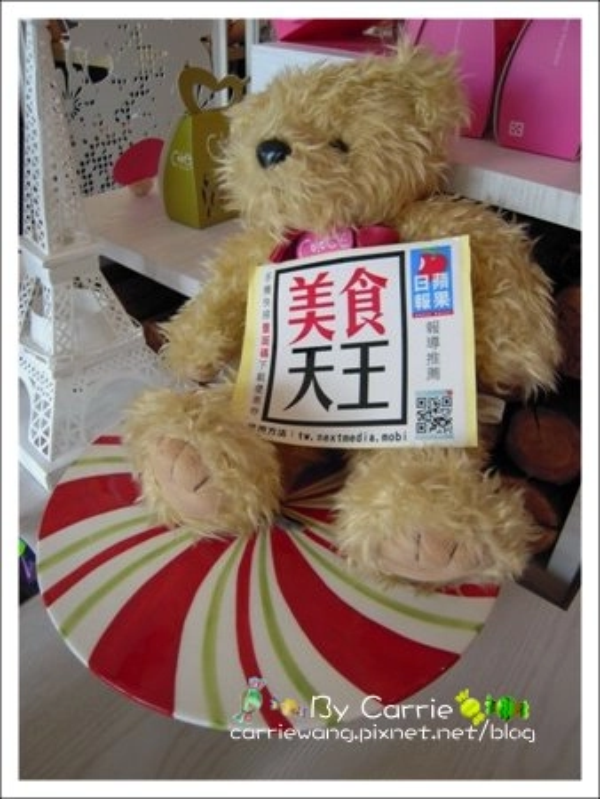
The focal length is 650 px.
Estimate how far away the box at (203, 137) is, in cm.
78.1
